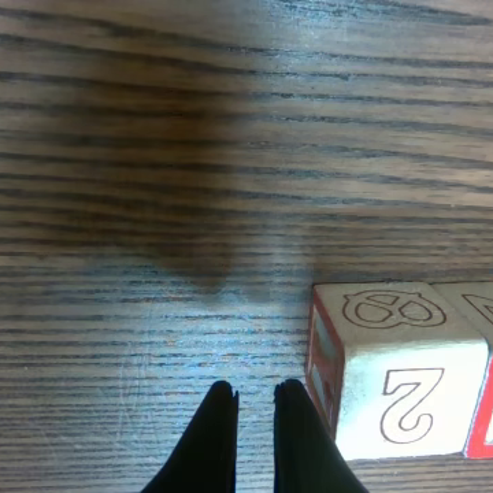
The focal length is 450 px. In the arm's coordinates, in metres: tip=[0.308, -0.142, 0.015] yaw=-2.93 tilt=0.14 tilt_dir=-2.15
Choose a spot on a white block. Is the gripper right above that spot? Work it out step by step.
White block: at (399, 358)
Spot straight below the gripper: (236, 342)
Offset right in the image ≈ 0.031 m
Offset up in the image ≈ 0.014 m (measured in the arm's xy plane; from this camera angle, the point appears below the landing spot)
Image right, in the arm's axes = (cos(yaw), sin(yaw)) = (cos(-2.93), sin(-2.93)) = (-0.978, -0.210)
Image up, in the arm's axes = (-sin(yaw), cos(yaw)) = (0.210, -0.978)
Move = offset right × image right + offset up × image up = 0.031 × (-0.978, -0.210) + 0.014 × (0.210, -0.978) = (-0.027, -0.020) m
Target = tip + move = (0.308, -0.142) + (-0.027, -0.020) = (0.281, -0.162) m
Distance to move = √((-0.027)² + (-0.020)²) = 0.034 m
Lined up (within 0.02 m)? 0.034 ≥ 0.02, so no
